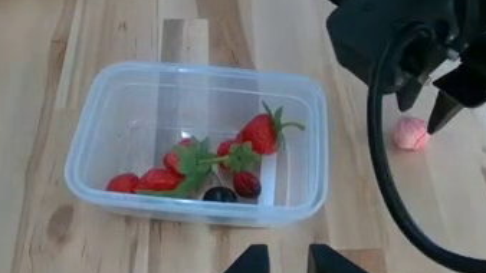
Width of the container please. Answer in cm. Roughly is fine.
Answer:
17 cm
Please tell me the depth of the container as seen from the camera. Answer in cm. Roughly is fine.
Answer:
39 cm
